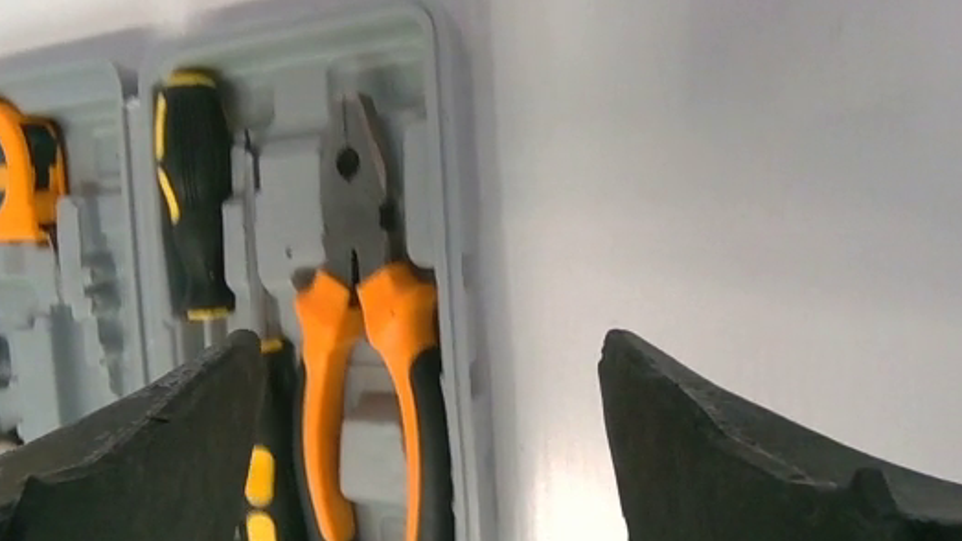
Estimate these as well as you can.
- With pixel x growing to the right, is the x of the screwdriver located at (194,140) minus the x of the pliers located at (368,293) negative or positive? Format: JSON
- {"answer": "negative"}
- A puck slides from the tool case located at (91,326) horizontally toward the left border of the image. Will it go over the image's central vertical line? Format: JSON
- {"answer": "no"}
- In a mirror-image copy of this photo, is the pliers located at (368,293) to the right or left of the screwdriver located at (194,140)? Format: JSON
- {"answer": "left"}
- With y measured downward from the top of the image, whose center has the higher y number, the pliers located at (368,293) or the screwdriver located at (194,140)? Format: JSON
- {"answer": "the pliers"}
